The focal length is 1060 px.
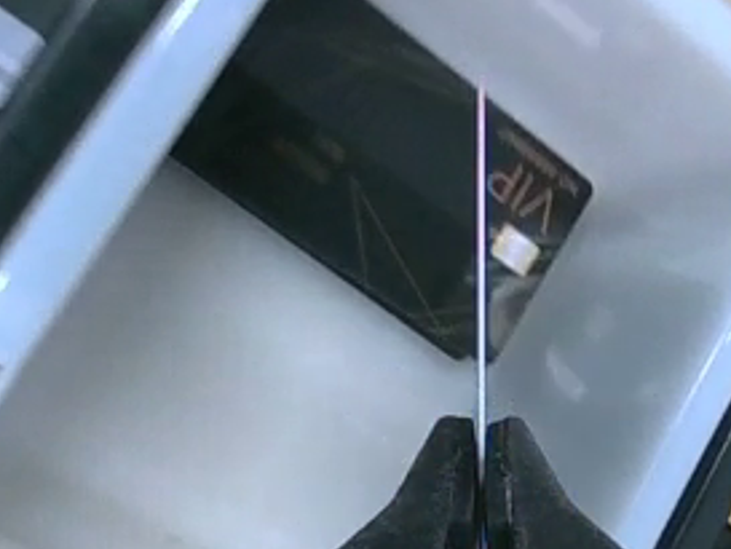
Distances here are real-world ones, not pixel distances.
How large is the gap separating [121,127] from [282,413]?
0.10 meters

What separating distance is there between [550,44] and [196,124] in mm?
76

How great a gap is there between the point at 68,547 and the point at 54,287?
93 millimetres

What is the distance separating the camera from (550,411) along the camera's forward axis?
0.742 ft

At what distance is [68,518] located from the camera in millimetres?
226

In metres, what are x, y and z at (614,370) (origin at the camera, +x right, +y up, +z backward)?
(0.052, -0.020, -0.214)

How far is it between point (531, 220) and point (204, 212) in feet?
0.25

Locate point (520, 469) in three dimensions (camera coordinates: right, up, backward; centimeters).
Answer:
(1.8, -2.2, -11.8)

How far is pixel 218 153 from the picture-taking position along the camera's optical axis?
0.23m

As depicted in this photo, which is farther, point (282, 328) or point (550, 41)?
point (282, 328)

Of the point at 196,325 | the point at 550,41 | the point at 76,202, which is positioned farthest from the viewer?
the point at 196,325

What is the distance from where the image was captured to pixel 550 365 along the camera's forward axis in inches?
9.36

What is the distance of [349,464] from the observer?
0.25 meters

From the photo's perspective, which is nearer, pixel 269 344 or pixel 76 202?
pixel 76 202

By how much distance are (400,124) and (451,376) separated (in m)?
0.06

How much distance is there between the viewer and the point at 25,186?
154 mm

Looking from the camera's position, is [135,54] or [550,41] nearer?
[135,54]

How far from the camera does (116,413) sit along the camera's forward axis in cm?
23.0

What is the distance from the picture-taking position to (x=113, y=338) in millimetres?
230

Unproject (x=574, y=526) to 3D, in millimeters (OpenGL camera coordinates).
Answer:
(20, -24, -99)

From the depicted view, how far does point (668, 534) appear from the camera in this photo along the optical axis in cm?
18.5

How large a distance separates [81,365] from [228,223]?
43 mm

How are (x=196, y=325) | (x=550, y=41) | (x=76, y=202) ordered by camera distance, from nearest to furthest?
(x=76, y=202)
(x=550, y=41)
(x=196, y=325)
